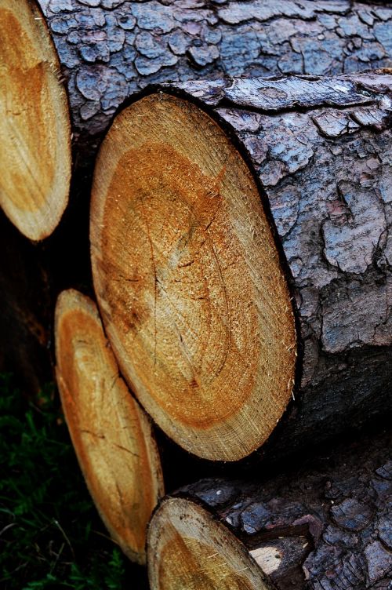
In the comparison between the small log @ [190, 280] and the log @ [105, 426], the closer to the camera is the small log.
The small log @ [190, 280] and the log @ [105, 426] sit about 27 cm from each other.
